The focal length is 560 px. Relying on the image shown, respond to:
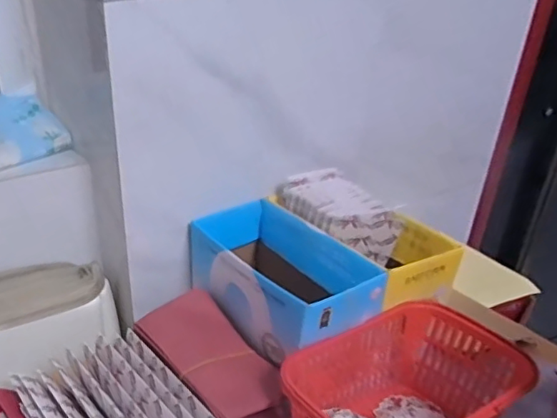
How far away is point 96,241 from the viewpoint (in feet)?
2.390

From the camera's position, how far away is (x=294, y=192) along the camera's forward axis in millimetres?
735

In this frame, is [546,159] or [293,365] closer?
[293,365]

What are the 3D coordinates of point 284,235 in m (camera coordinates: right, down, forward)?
(0.003, 0.035, 0.715)

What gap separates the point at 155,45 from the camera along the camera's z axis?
1.967 feet

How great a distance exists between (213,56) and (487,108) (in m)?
0.687

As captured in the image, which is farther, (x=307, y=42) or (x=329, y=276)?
(x=307, y=42)

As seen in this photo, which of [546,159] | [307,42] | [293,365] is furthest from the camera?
[546,159]

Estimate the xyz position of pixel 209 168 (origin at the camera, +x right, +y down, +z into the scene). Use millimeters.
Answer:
(-88, -47, 699)

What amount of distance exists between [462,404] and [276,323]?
0.222 m

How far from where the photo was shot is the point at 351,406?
63.0 cm

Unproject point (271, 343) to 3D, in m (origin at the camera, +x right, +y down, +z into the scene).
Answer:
(-0.009, 0.147, 0.604)

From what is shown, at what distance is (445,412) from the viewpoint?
2.100 ft

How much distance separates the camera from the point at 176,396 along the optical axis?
0.526 m

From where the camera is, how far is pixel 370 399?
2.116ft

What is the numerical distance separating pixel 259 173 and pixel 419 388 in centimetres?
32.6

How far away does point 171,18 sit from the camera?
598mm

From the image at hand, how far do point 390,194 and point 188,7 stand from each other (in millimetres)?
579

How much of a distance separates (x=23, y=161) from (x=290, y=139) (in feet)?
1.117

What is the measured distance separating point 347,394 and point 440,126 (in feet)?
2.048

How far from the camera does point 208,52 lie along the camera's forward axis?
0.639 metres

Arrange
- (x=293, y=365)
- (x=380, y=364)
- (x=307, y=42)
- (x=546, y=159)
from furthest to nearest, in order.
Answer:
(x=546, y=159)
(x=307, y=42)
(x=380, y=364)
(x=293, y=365)
